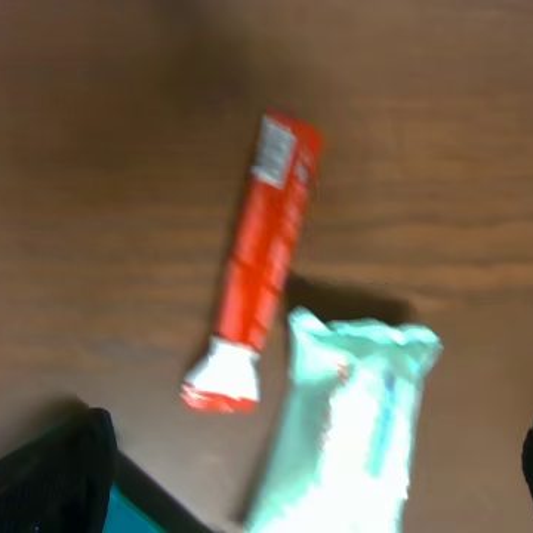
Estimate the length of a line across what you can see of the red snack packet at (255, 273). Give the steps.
True size ~ 15.2 cm
Opposite edges: (214, 410), (301, 123)
Size in pixels = sqrt((301 - 214)**2 + (410 - 123)**2) = 300 px
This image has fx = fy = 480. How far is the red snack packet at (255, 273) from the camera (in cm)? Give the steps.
Depth = focal length * true size / size in pixels = 480 * 15.2 / 300 = 24.3 cm
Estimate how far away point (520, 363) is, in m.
0.304
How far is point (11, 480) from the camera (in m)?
0.069
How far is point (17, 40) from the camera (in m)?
0.213
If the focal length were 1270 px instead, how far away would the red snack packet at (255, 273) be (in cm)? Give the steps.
Depth = focal length * true size / size in pixels = 1270 * 15.2 / 300 = 64.3 cm
